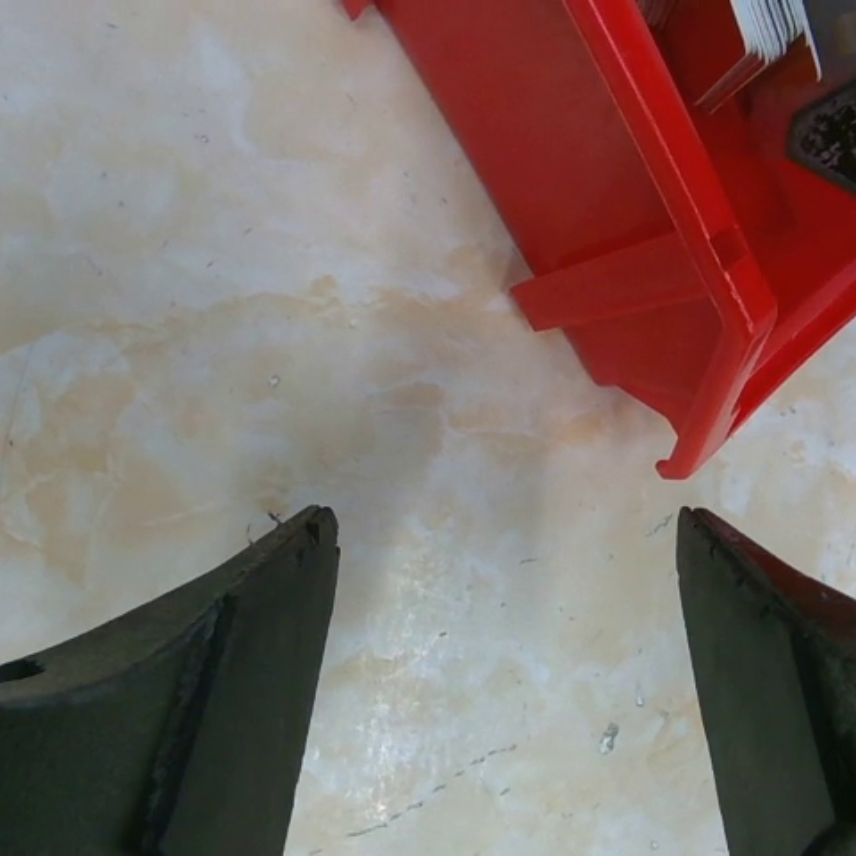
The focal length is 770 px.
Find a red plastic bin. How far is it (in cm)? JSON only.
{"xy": [710, 259], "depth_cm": 14.4}
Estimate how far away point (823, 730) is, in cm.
8.1
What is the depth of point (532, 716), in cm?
21.5
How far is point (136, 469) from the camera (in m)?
0.170
